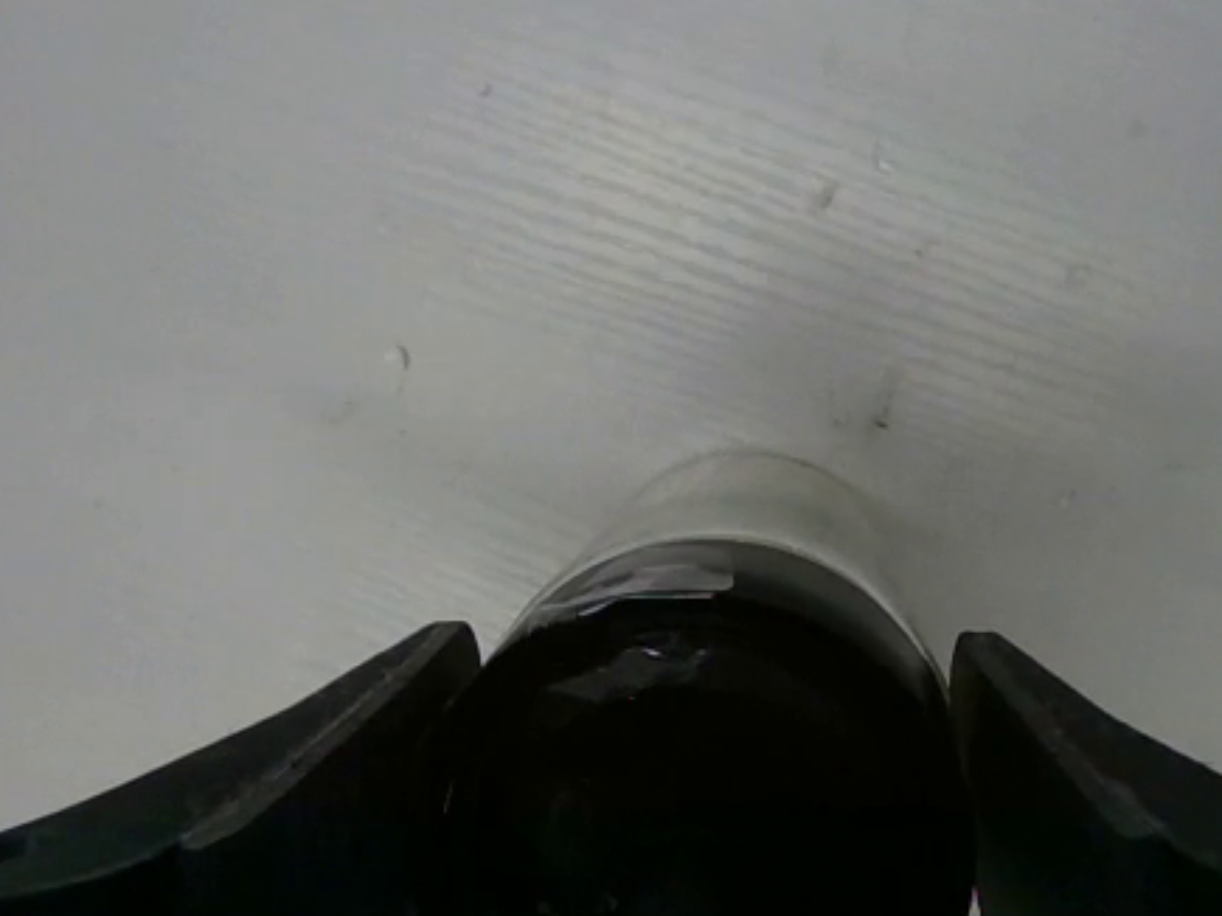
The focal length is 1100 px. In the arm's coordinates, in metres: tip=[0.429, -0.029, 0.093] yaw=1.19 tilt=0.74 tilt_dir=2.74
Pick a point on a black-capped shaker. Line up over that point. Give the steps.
Black-capped shaker: pixel (698, 847)
Where the gripper would land: (712, 651)
Offset right in the image ≈ -0.001 m
Offset up in the image ≈ -0.007 m
Image right, in the arm's axes = (cos(yaw), sin(yaw)) = (cos(1.19), sin(1.19)) = (0.372, 0.928)
Image up, in the arm's axes = (-sin(yaw), cos(yaw)) = (-0.928, 0.372)
Move = offset right · image right + offset up · image up = -0.001 · (0.372, 0.928) + (-0.007) · (-0.928, 0.372) = (0.006, -0.004) m
Target = tip + move = (0.429, -0.029) + (0.006, -0.004) = (0.435, -0.033) m
Length of the move = √(0.006² + (-0.004)²) = 0.007 m
Lined up to begin with (within 0.02 m)? 0.007 < 0.02, so yes
